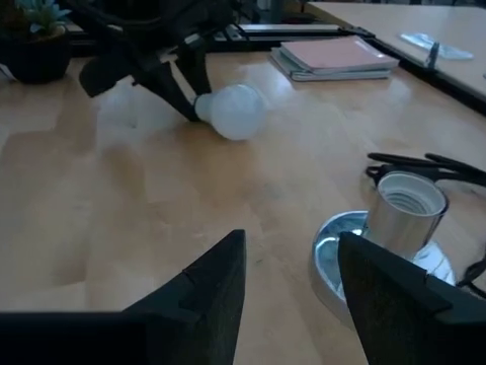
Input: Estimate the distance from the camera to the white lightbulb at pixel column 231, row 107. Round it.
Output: The depth is 33 cm.
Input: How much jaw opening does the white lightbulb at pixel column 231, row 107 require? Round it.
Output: Somewhere near 6 cm.
